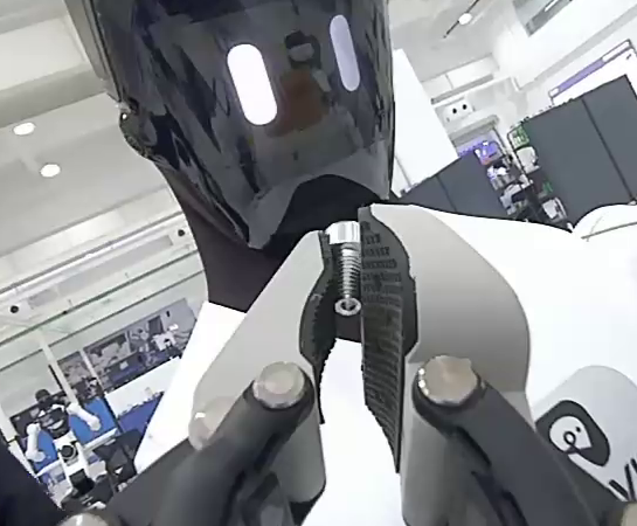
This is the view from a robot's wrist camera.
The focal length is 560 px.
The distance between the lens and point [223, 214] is 31.4 centimetres.
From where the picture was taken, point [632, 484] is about 21.8 centimetres away.
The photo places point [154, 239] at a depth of 613.2 centimetres.
